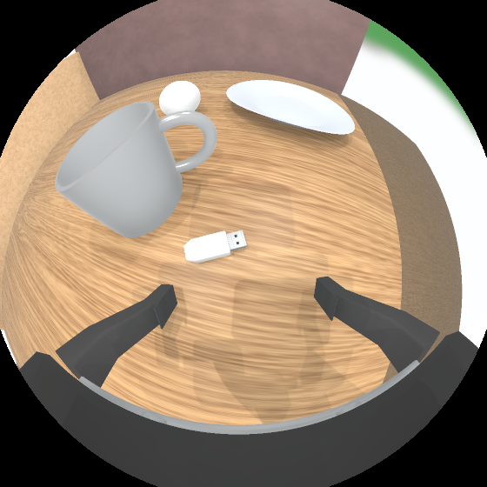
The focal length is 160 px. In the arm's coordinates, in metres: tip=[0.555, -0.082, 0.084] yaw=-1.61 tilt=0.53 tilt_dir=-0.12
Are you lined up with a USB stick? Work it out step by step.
USB stick: pixel (214, 246)
Where the gripper would land: (244, 294)
Offset right in the picture ≈ -0.019 m
Offset up in the picture ≈ 0.032 m
Picture right, in the arm's axes = (cos(yaw), sin(yaw)) = (cos(-1.61), sin(-1.61)) = (-0.039, -0.999)
Picture up, in the arm's axes = (-sin(yaw), cos(yaw)) = (0.999, -0.039)
Move = offset right · picture right + offset up · picture up = -0.019 · (-0.039, -0.999) + 0.032 · (0.999, -0.039) = (0.033, 0.018) m
New position = tip + move = (0.555, -0.082) + (0.033, 0.018) = (0.588, -0.064) m
Distance to move = √(0.033² + 0.018²) = 0.038 m
Lined up (within 0.02 m)? 0.038 ≥ 0.02, so no
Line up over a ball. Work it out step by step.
Ball: pixel (179, 97)
Where the gripper would land: (244, 294)
Offset right in the picture ≈ -0.072 m
Offset up in the picture ≈ 0.213 m
Picture right, in the arm's axes = (cos(yaw), sin(yaw)) = (cos(-1.61), sin(-1.61)) = (-0.039, -0.999)
Picture up, in the arm's axes = (-sin(yaw), cos(yaw)) = (0.999, -0.039)
Move = offset right · picture right + offset up · picture up = -0.072 · (-0.039, -0.999) + 0.213 · (0.999, -0.039) = (0.216, 0.064) m
New position = tip + move = (0.555, -0.082) + (0.216, 0.064) = (0.771, -0.018) m
Distance to move = √(0.216² + 0.064²) = 0.225 m
Already lined up (within 0.02 m)? 0.225 ≥ 0.02, so no
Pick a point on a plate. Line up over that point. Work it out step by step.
Plate: pixel (291, 105)
Where the gripper would land: (244, 294)
Offset right in the picture ≈ 0.090 m
Offset up in the picture ≈ 0.273 m
Picture right, in the arm's axes = (cos(yaw), sin(yaw)) = (cos(-1.61), sin(-1.61)) = (-0.039, -0.999)
Picture up, in the arm's axes = (-sin(yaw), cos(yaw)) = (0.999, -0.039)
Move = offset right · picture right + offset up · picture up = 0.090 · (-0.039, -0.999) + 0.273 · (0.999, -0.039) = (0.269, -0.101) m
New position = tip + move = (0.555, -0.082) + (0.269, -0.101) = (0.824, -0.183) m
Distance to move = √(0.269² + (-0.101)²) = 0.287 m
Already lined up (within 0.02 m)? 0.287 ≥ 0.02, so no
